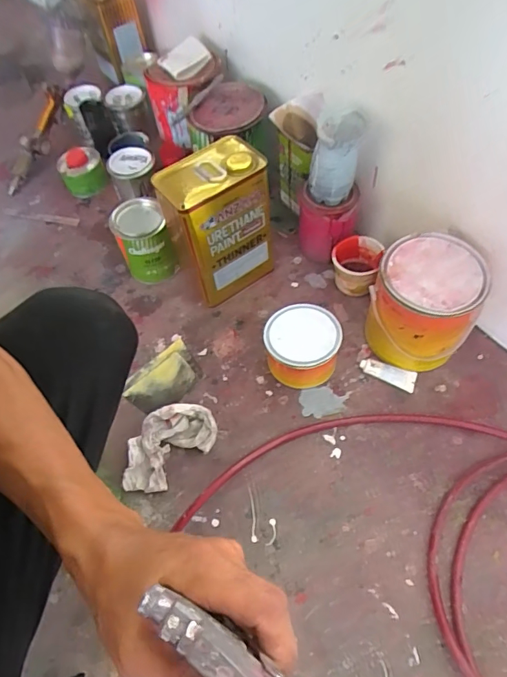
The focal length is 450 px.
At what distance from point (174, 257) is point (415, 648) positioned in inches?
28.80

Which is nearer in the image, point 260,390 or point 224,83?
point 260,390

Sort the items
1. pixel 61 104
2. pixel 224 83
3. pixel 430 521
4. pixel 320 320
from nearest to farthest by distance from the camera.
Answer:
pixel 430 521 → pixel 320 320 → pixel 224 83 → pixel 61 104

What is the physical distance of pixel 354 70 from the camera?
73.2 centimetres

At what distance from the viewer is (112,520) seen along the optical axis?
11.54 inches

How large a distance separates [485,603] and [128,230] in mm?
828

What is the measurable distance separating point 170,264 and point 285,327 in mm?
301

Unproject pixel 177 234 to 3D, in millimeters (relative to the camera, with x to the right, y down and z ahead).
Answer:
(-142, -192, 849)

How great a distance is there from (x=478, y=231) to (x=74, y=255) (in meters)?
0.82

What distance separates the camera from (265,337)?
2.424 ft

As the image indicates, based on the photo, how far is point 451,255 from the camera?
2.256 ft

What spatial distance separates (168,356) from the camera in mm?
834

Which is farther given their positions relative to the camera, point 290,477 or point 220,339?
point 220,339

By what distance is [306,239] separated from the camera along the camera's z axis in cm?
87.3

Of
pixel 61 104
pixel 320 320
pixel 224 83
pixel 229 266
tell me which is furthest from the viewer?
pixel 61 104

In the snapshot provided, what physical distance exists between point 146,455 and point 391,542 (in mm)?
380

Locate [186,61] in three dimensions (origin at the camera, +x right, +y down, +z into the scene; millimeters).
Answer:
(-155, -644, 1072)

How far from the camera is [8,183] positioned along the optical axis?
1206mm

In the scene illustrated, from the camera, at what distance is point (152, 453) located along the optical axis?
0.70 meters

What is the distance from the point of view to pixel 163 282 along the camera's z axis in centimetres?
93.2

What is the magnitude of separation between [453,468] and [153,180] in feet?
2.09

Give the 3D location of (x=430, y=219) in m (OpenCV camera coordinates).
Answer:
(0.297, -0.199, 0.768)
